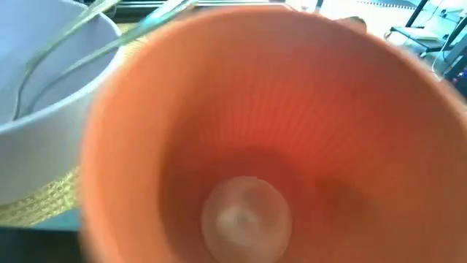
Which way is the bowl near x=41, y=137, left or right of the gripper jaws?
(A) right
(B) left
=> B
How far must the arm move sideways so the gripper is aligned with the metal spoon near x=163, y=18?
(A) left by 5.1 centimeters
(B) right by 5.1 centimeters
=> A
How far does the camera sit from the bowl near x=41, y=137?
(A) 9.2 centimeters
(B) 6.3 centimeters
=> A
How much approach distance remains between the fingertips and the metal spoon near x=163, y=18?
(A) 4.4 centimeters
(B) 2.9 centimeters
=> A
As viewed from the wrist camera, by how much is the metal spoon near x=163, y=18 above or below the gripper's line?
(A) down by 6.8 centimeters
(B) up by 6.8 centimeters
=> B
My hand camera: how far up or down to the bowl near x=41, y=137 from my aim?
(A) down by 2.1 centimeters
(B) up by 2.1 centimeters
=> B
